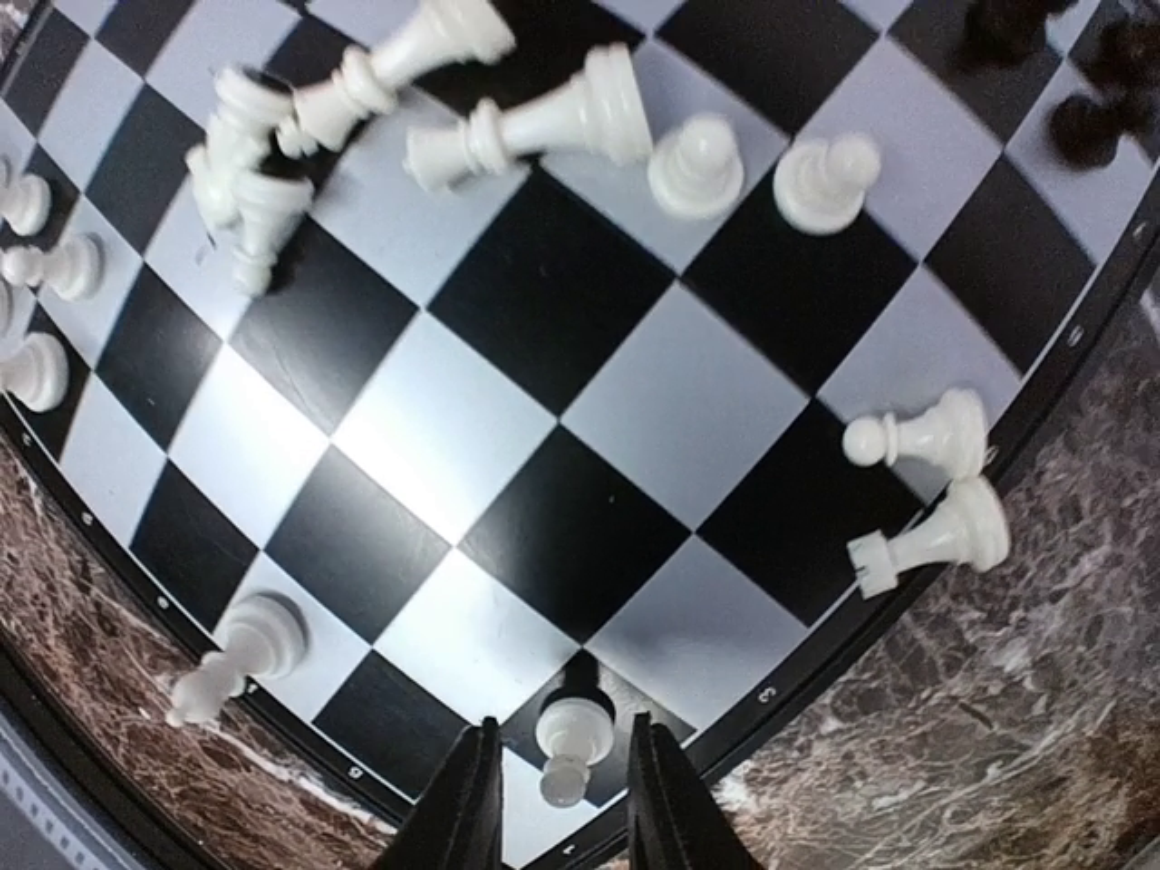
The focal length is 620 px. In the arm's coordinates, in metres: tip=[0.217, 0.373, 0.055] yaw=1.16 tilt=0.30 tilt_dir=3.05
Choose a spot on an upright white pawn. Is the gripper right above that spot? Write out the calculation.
Upright white pawn: pixel (577, 731)
Going straight down, the gripper lands at: (577, 677)
Offset right in the image ≈ 0.000 m
Offset up in the image ≈ -0.009 m
Image right, in the arm's axes = (cos(yaw), sin(yaw)) = (cos(1.16), sin(1.16)) = (0.399, 0.917)
Image up, in the arm's axes = (-sin(yaw), cos(yaw)) = (-0.917, 0.399)
Move = offset right · image right + offset up · image up = 0.000 · (0.399, 0.917) + (-0.009) · (-0.917, 0.399) = (0.008, -0.004) m
New position = tip + move = (0.217, 0.373) + (0.008, -0.004) = (0.225, 0.369) m
Distance to move = √(0.008² + (-0.004)²) = 0.009 m
Lined up (within 0.02 m)? 0.009 < 0.02, so yes
